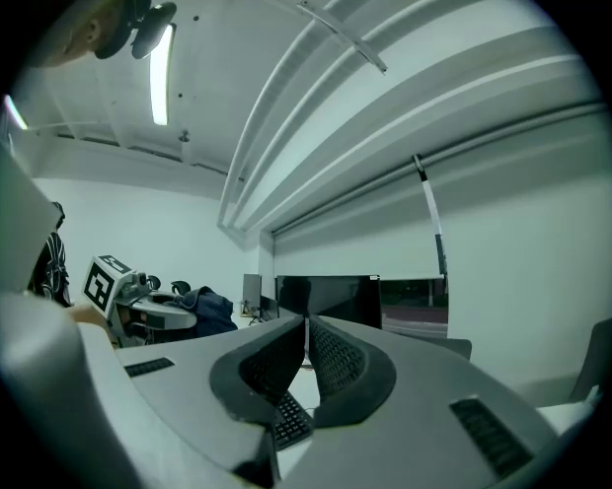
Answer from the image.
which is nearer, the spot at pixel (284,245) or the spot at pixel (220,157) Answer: The spot at pixel (284,245) is closer.
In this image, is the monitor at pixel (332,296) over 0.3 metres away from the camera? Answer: yes
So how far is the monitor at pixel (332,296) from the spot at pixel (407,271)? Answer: About 0.5 metres apart.
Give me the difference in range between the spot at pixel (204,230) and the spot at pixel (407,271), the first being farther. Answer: Looks like 1.6 metres.
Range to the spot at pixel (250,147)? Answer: About 0.9 metres.
